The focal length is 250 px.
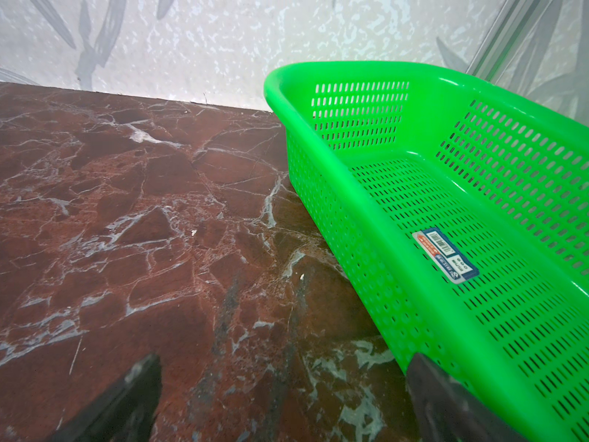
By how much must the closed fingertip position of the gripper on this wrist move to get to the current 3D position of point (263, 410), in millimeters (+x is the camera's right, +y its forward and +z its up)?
(-12, 50, -52)

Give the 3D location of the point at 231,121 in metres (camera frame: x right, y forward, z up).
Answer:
(-0.091, 0.353, 0.133)

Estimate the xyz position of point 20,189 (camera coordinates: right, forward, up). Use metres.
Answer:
(-0.255, 0.216, 0.028)

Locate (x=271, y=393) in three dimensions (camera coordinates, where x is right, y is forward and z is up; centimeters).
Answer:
(-1.4, 15.0, -9.8)

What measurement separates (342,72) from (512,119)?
0.181 meters

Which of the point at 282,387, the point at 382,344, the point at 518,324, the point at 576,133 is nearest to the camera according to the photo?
the point at 282,387

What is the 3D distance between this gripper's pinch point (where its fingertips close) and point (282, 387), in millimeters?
74

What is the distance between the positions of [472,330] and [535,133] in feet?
0.878

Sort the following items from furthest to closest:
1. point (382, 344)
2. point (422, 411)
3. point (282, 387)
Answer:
point (382, 344)
point (282, 387)
point (422, 411)

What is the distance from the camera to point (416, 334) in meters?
0.129

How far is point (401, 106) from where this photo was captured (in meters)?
0.316

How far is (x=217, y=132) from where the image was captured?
328mm

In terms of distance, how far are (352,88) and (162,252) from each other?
0.803 feet

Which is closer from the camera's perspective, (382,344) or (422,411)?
(422,411)

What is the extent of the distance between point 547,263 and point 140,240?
37.1 cm

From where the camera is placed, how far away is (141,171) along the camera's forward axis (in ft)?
0.841

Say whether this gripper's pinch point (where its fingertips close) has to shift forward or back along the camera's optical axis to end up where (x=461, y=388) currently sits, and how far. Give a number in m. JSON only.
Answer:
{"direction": "back", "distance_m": 0.018}

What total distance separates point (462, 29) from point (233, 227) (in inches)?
16.66

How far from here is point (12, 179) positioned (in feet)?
0.730

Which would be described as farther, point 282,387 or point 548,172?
point 548,172

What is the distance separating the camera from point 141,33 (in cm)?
34.3

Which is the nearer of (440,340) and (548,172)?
(440,340)

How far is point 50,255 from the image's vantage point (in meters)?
0.181

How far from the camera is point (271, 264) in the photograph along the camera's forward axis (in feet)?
0.683

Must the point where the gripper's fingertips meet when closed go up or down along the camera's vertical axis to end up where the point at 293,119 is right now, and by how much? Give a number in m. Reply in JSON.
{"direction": "up", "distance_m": 0.115}

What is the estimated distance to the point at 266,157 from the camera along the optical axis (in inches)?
12.11

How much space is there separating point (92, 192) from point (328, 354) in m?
0.250
